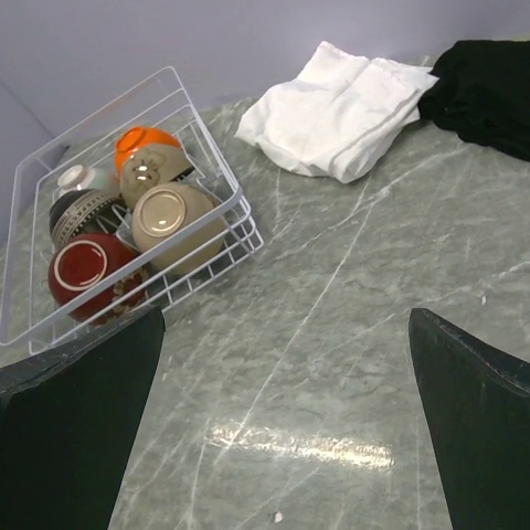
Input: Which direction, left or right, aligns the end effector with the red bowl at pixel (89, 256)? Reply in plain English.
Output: I'd say left.
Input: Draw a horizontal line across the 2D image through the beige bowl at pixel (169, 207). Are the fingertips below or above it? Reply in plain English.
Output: The fingertips appear below the beige bowl at pixel (169, 207) in the 2D image.
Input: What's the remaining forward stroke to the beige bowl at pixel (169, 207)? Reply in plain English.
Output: The beige bowl at pixel (169, 207): 280 mm.
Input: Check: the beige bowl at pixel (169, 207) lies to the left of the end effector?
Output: yes
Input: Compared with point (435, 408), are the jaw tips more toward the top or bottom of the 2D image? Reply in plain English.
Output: The jaw tips are closer to the top edge than point (435, 408).
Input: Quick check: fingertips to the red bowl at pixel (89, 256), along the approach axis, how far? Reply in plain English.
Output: About 238 mm along the axis.
